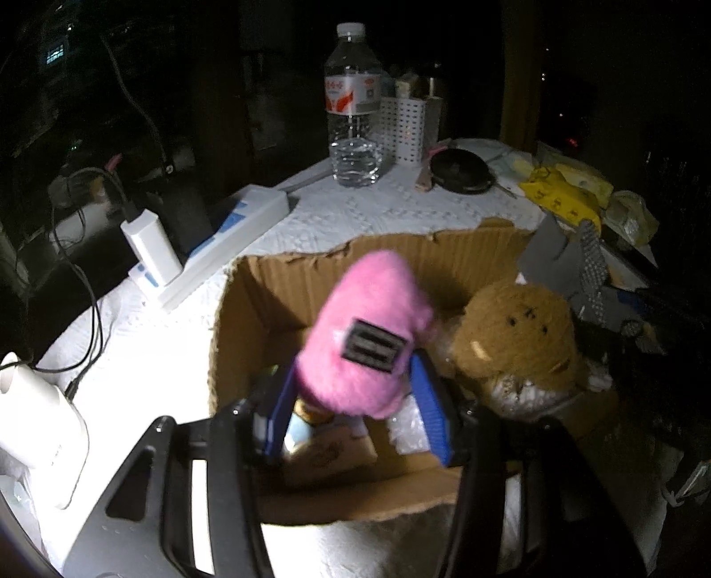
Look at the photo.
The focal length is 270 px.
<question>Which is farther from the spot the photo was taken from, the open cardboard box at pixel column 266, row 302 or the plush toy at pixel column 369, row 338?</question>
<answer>the open cardboard box</answer>
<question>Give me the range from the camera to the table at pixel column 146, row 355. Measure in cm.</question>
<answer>about 16.9 cm</answer>
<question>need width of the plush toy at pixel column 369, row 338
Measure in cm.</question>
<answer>about 4.3 cm</answer>
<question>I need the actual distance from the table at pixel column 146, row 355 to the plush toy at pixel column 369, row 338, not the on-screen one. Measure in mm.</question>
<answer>about 188 mm</answer>
